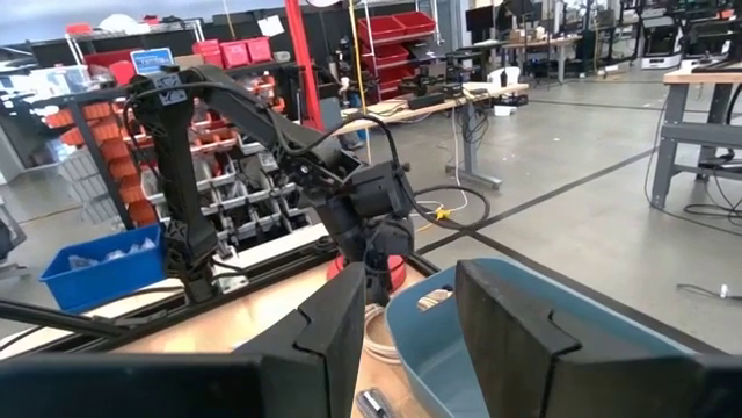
To be level with the teal plastic bin near 426,330, the gripper must still advance 30 cm.
To point right at the teal plastic bin near 426,330, I need to shift 6 cm to the right and 26 cm down.
